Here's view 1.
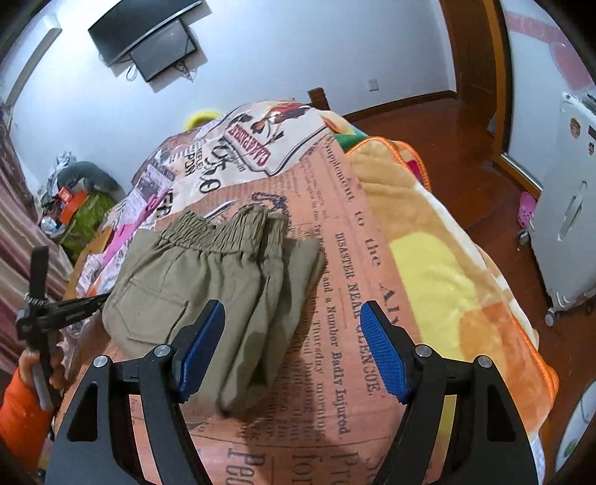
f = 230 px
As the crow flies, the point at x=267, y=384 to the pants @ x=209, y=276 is 11.1 cm.
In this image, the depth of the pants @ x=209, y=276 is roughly 20.5 cm.
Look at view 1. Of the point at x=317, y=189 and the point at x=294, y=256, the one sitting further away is the point at x=317, y=189.
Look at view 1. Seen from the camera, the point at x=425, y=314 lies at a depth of 17.4 cm.
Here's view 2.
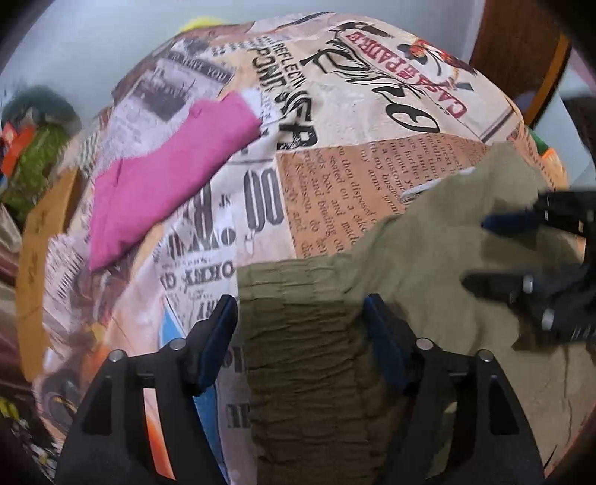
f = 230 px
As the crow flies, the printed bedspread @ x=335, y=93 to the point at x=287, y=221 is 16.2 cm.
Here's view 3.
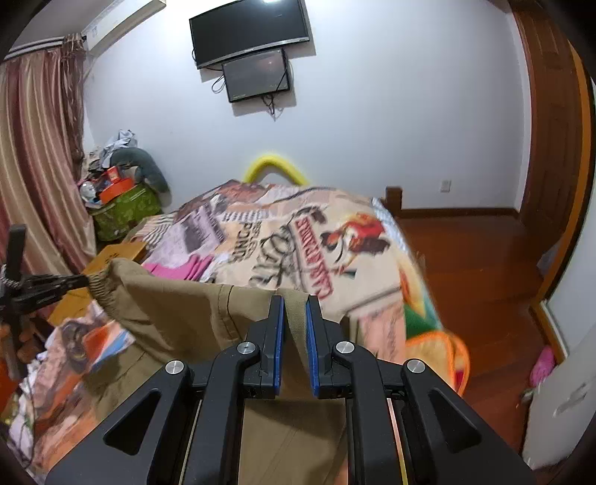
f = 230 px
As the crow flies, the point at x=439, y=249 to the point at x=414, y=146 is 69.7 cm.
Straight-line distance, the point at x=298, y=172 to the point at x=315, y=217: 101.6 cm.
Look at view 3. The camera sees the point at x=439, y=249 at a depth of 124.9 cm.
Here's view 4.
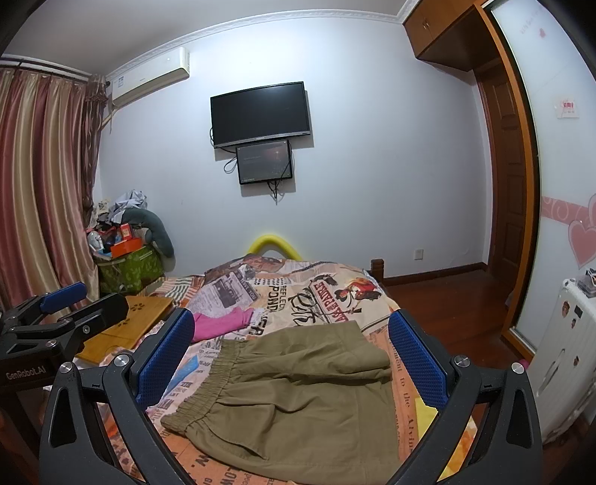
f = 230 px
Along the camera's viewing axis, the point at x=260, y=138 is 156.1 cm out.
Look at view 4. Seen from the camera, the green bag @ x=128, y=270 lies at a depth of 140.5 cm.
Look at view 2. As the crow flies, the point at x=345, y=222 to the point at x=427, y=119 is 16.9 cm.
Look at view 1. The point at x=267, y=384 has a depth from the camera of 14.3 cm.
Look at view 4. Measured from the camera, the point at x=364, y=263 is 188.7 cm away.
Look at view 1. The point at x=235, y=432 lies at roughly 11.6 cm from the camera.
